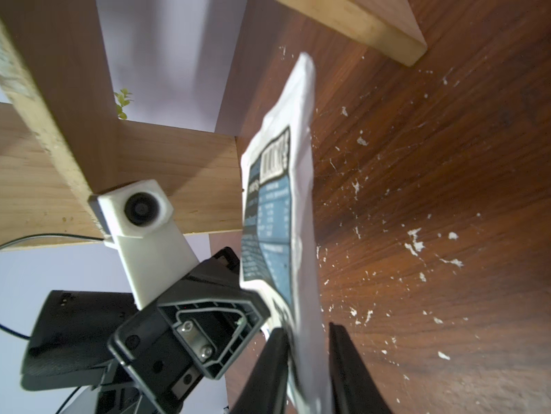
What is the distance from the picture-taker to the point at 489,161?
0.12 metres

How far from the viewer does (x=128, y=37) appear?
489 mm

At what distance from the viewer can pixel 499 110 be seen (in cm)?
11.7

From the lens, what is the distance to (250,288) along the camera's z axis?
141 mm

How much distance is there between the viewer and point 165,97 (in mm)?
631

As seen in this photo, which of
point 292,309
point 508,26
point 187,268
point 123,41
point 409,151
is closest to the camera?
point 292,309

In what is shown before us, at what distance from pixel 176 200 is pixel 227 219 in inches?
3.81

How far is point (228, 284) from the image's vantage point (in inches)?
6.27

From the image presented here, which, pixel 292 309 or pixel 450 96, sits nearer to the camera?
pixel 292 309

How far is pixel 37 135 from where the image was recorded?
16.5cm

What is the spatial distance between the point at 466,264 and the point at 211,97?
26.87 inches

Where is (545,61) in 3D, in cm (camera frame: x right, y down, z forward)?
(13.0, -6.6, 10.1)

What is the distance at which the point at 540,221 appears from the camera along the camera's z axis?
103 mm

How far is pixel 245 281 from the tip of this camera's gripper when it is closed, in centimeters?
5.5

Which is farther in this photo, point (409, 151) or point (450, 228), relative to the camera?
point (409, 151)

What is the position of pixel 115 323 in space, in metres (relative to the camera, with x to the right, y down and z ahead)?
(-0.135, 0.093, 0.209)

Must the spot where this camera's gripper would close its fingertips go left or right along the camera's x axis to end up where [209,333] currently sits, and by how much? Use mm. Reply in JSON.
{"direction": "left", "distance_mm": 55}

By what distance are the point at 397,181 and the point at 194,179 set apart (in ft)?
1.26

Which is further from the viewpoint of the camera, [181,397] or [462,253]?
[181,397]

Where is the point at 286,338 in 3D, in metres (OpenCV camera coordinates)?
(0.005, 0.046, 0.086)

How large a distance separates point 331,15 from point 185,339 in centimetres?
21.3

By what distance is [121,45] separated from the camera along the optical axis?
1.637 feet

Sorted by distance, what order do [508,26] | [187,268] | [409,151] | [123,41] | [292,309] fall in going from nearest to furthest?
[292,309] < [508,26] < [409,151] < [187,268] < [123,41]

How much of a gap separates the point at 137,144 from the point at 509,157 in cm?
48.9

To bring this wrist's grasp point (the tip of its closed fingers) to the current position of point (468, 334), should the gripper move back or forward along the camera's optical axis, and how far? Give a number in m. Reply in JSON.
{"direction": "forward", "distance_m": 0.034}

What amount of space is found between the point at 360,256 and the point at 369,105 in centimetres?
12.6

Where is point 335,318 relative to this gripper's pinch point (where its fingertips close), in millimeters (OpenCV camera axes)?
(55, 57, 141)
